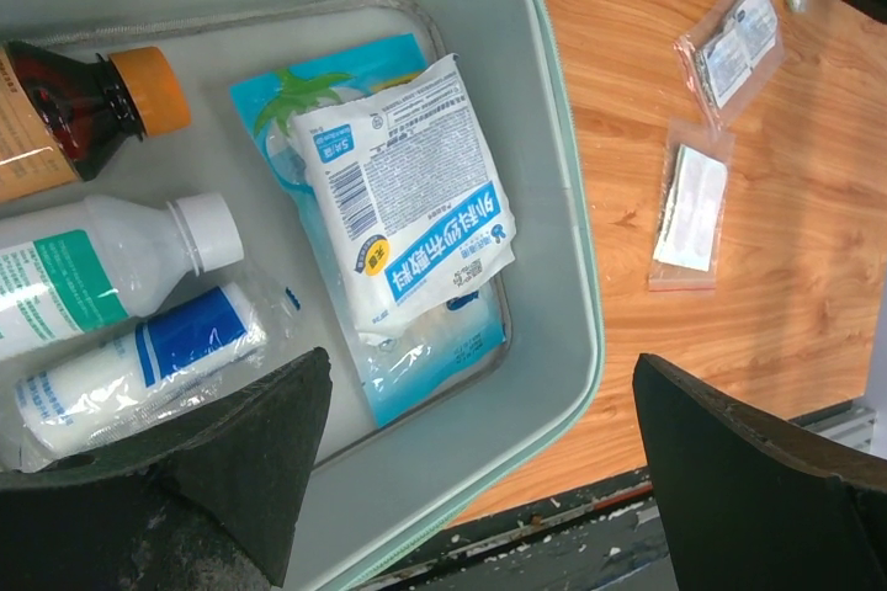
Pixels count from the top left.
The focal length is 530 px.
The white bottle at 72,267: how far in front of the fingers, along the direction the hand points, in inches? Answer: 1.3 inches
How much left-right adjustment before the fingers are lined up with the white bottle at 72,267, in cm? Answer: Left: 13.1 centimeters
